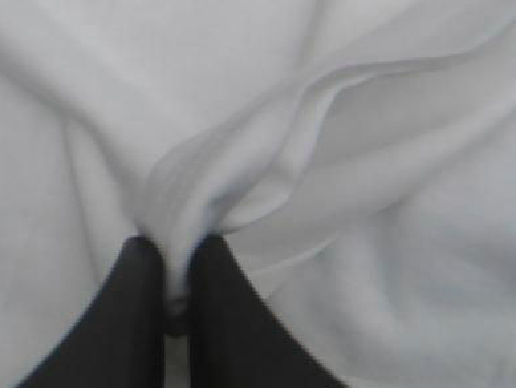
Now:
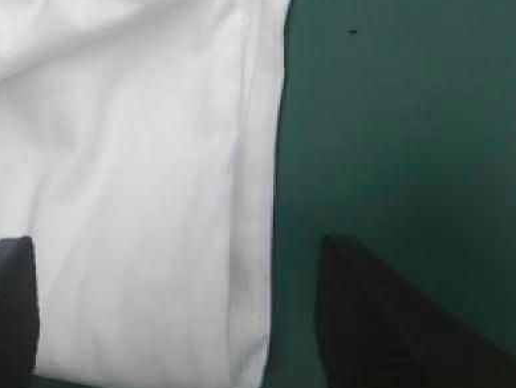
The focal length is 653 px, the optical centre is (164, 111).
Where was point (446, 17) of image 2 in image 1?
out of view
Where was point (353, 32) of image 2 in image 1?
out of view
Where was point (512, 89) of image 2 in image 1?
out of view
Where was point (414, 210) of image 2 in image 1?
out of view
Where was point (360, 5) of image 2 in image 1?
out of view
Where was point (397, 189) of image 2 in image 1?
out of view
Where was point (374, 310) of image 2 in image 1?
on the gripper
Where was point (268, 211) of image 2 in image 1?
out of view
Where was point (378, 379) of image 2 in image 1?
on the gripper
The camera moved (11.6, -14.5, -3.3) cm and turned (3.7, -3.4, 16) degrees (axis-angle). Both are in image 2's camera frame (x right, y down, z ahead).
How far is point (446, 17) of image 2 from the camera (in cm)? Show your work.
In image 1: out of view, so can't triangulate
Depth ≈ 20.3 cm
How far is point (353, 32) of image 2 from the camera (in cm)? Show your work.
In image 1: out of view, so can't triangulate
Depth ≈ 21.4 cm
